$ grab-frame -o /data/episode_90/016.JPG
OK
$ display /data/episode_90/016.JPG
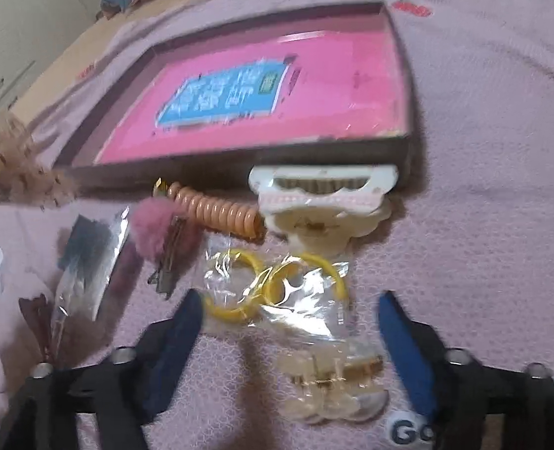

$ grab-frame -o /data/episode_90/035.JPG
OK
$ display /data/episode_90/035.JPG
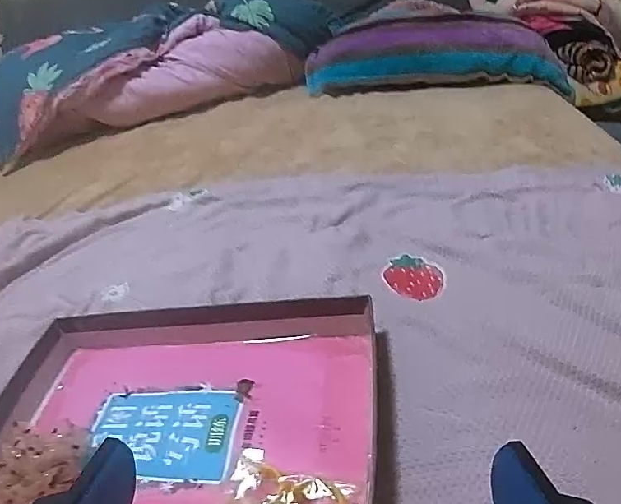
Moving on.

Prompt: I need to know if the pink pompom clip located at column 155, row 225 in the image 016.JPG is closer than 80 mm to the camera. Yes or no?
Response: no

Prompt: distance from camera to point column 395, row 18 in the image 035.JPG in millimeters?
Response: Approximately 1141 mm.

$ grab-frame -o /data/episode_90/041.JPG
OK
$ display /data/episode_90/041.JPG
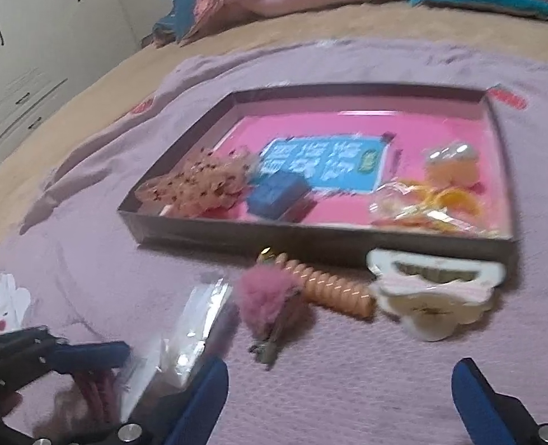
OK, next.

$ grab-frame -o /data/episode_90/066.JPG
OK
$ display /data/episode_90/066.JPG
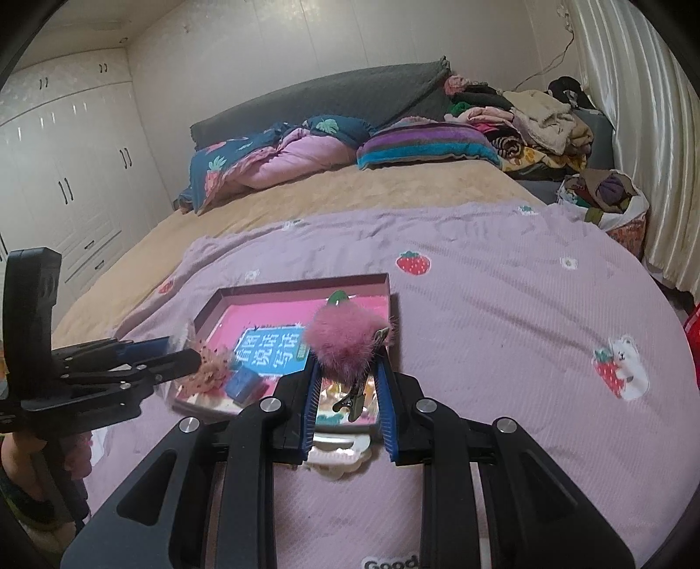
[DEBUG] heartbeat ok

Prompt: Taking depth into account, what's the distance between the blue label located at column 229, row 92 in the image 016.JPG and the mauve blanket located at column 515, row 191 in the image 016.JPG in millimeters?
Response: The distance is about 241 mm.

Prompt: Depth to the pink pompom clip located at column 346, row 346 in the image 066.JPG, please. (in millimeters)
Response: Close to 103 mm.

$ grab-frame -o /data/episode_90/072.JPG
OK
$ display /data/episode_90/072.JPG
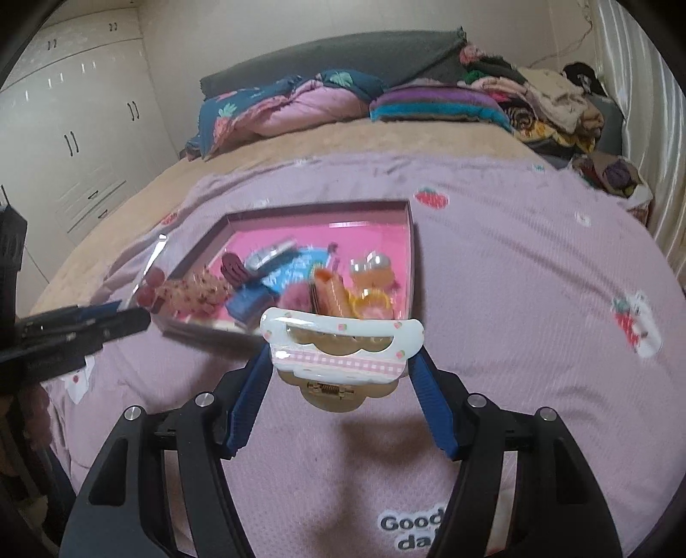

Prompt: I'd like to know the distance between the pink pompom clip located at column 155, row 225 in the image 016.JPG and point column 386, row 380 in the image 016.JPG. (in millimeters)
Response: Roughly 138 mm.

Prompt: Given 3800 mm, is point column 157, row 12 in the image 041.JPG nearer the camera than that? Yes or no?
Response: yes

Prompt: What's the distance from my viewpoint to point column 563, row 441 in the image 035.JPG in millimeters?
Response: I'd say 278 mm.

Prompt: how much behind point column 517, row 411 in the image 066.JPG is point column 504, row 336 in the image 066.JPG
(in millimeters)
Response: Depth difference is 73 mm.

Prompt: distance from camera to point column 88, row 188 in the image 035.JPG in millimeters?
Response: It's 900 mm away.

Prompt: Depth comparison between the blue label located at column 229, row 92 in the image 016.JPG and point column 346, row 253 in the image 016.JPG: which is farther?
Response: the blue label located at column 229, row 92 in the image 016.JPG

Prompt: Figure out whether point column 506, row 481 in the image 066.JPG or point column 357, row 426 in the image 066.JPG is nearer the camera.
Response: point column 506, row 481 in the image 066.JPG

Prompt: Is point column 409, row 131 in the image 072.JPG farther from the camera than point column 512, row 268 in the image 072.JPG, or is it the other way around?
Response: Point column 409, row 131 in the image 072.JPG.

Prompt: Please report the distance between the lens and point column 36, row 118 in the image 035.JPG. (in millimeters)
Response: 1179 mm from the camera.

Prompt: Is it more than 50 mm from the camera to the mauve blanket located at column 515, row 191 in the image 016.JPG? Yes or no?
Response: yes

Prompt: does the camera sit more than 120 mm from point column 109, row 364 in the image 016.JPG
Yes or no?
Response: no

